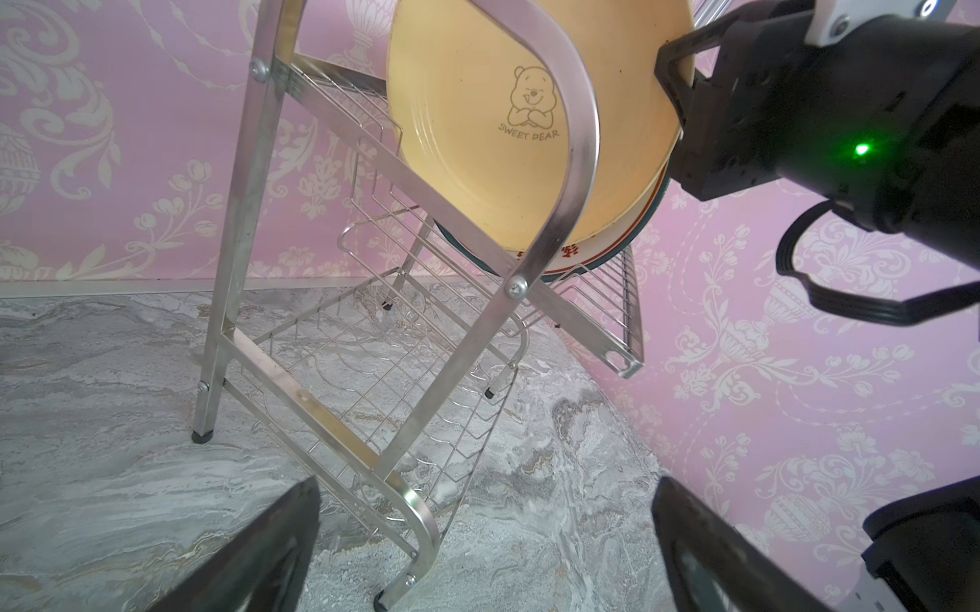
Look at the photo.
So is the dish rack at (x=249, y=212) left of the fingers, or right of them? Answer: Easy: left.
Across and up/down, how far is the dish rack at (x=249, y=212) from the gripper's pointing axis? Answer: Shift 14.2 centimetres left and 3.9 centimetres up.
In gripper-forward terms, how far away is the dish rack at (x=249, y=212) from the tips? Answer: Still 15.0 centimetres.
